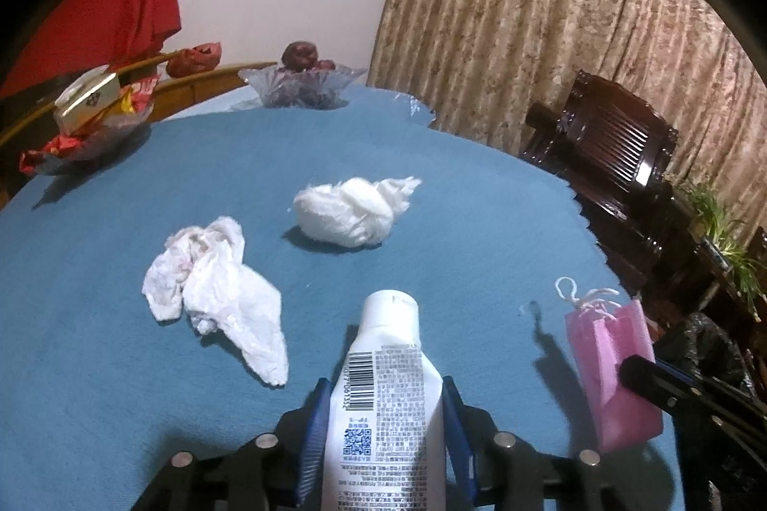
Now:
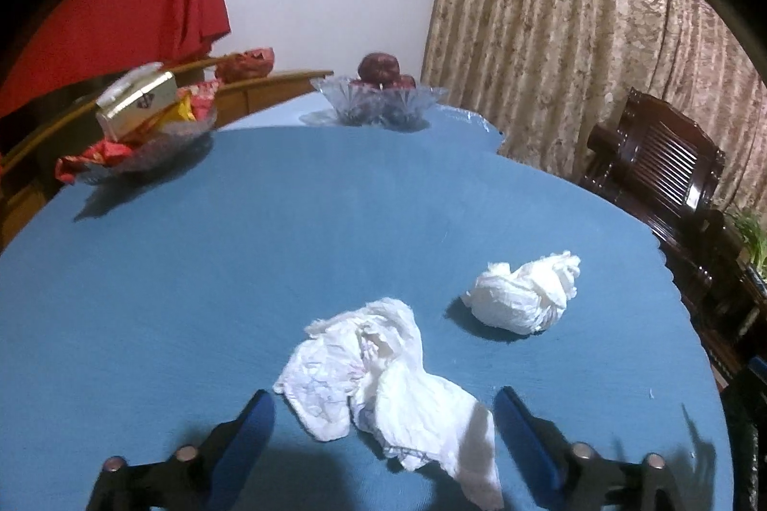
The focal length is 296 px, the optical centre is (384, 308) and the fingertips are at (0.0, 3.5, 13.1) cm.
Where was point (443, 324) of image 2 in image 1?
[278, 241]
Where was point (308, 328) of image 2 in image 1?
[166, 243]
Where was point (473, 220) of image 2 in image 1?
[347, 169]
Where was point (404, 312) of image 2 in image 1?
[231, 225]
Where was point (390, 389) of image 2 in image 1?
[199, 272]
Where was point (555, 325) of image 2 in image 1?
[391, 239]
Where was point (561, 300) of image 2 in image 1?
[380, 208]
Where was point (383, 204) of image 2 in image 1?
[267, 163]
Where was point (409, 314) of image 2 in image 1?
[236, 227]
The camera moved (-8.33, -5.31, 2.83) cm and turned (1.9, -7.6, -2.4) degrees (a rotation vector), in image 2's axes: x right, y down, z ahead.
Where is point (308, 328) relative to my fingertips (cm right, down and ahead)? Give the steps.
In image 1: (166, 243)
Lens distortion: too large to triangulate
Depth by eye: about 14.2 cm
Right of the camera = (x - centre x) * depth / focal length = (308 - 384) * 14.2 / 296 = -3.6 cm
Down from the camera = (y - centre y) * depth / focal length = (328 - 308) * 14.2 / 296 = 1.0 cm
From the fingertips = (right, down, depth) - fingertips = (-3.6, 1.0, 14.2) - (0.0, 3.5, 13.1) = (-3.6, -2.5, 1.1) cm
Between the fingers? no
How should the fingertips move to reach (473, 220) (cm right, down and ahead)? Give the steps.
In image 1: (347, 169)
Lens distortion: too large to triangulate
Depth by eye: about 26.9 cm
Right of the camera: about 8.6 cm
Down from the camera: about -8.5 cm
From the fingertips = (right, down, depth) - fingertips = (8.6, -8.5, 26.9) - (0.0, 3.5, 13.1) = (8.6, -12.0, 13.8) cm
Between the fingers? no
